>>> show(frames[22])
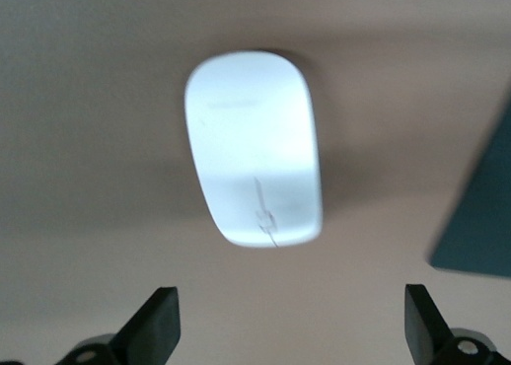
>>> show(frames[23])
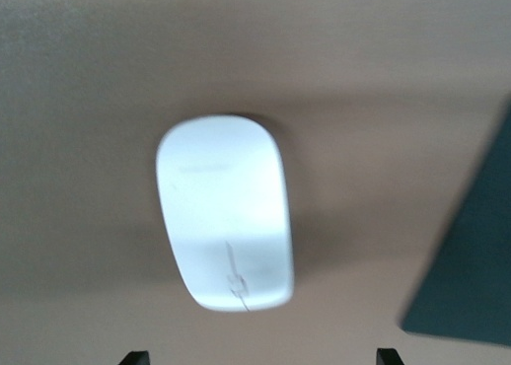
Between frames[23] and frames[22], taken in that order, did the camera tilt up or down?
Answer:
down
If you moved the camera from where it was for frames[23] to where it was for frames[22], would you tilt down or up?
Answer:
down
